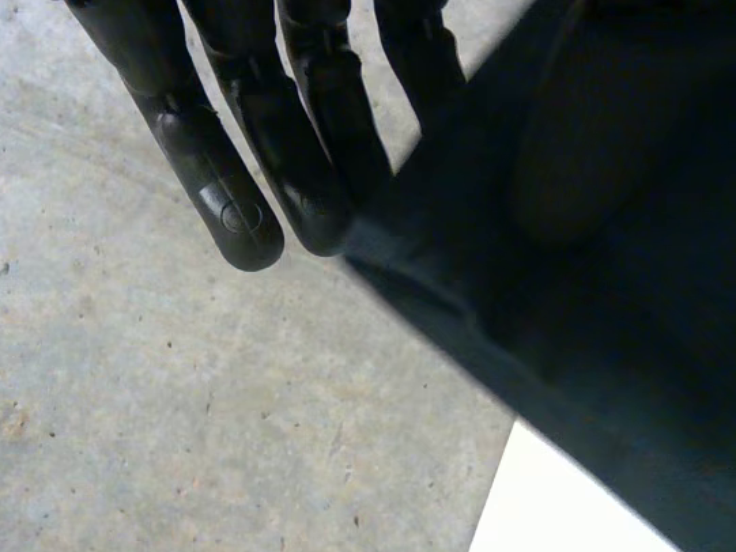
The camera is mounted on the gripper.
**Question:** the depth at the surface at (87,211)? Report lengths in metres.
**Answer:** 0.519 metres.

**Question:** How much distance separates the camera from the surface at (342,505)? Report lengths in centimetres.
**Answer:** 47.1 centimetres.

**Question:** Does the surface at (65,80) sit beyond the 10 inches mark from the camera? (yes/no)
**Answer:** Yes.

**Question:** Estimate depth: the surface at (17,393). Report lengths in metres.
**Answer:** 0.485 metres.

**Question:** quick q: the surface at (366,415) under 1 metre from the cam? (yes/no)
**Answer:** Yes.

